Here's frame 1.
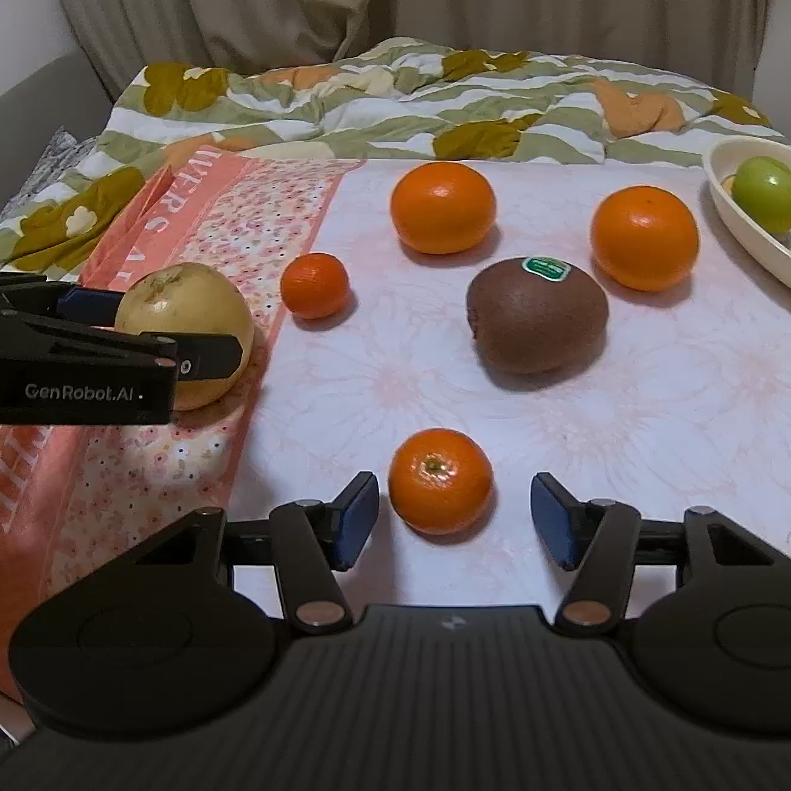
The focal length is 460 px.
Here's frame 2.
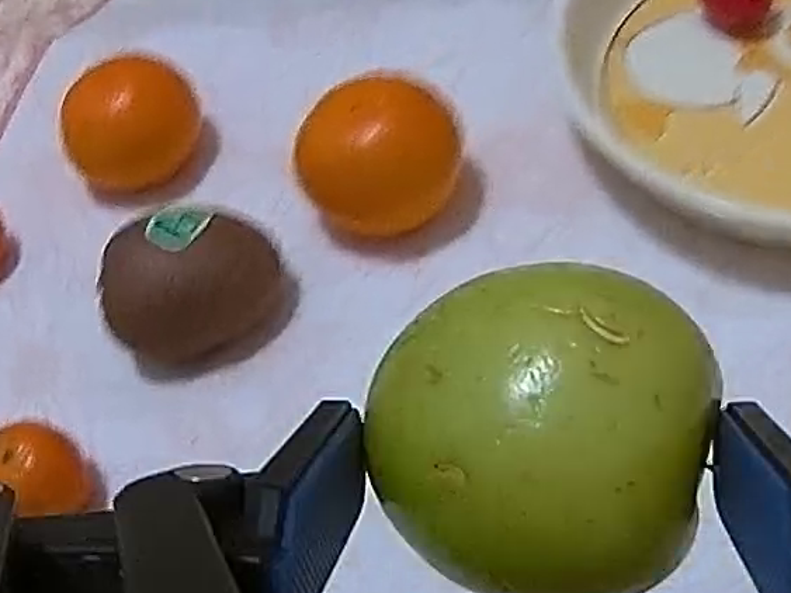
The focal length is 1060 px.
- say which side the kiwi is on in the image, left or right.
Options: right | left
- left
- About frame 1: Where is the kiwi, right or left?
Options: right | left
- right
